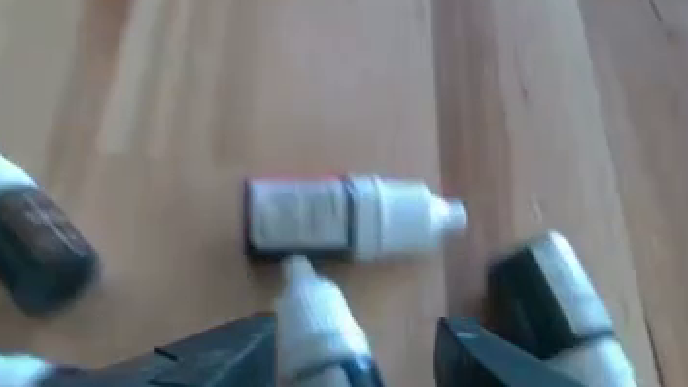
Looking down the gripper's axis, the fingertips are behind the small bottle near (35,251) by 24 mm.
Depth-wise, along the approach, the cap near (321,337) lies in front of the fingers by 10 mm.
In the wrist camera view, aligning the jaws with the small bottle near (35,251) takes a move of 66 mm to the left and 7 mm up.
